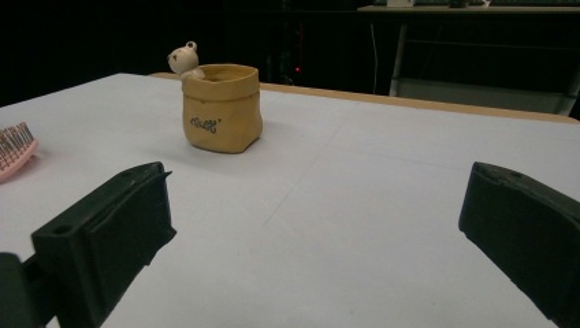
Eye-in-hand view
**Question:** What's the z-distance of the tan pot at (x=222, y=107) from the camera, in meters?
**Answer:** 0.28 meters.

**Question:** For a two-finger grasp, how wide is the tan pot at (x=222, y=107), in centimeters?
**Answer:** 8 centimeters.

